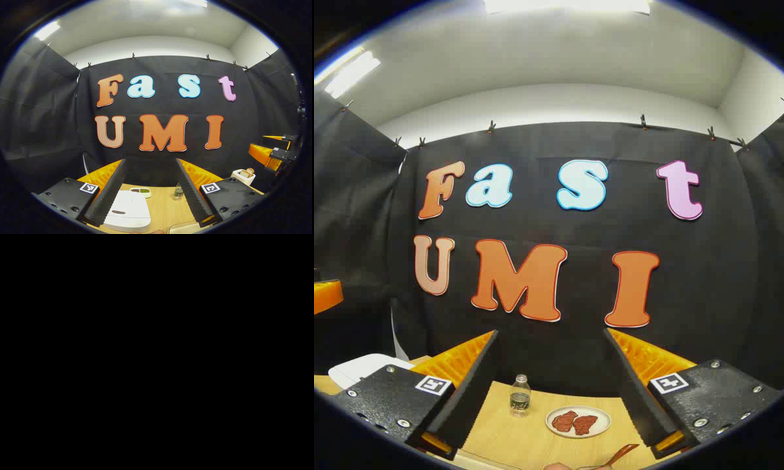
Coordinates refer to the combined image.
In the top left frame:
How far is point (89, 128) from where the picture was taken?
940mm from the camera.
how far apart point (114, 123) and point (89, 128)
Just about 358mm.
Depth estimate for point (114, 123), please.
854mm.
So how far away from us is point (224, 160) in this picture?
Depth: 607mm.
